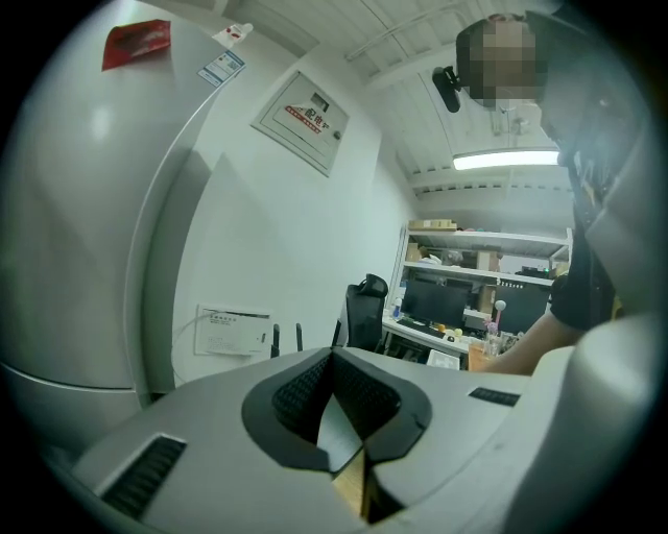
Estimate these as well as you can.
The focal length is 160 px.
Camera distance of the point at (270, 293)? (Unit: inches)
27.4 inches, roughly.
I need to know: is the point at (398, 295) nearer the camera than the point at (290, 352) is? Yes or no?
No.
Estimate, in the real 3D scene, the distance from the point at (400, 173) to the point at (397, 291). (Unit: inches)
roughly 64.4 inches
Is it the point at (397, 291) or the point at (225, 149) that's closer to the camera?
The point at (225, 149) is closest.
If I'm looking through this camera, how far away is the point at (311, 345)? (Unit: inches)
It's roughly 35.7 inches from the lens.
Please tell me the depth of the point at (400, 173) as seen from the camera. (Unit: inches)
I'd say 75.4 inches.
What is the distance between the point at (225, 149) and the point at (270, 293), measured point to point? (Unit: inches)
Around 25.6 inches, point to point.
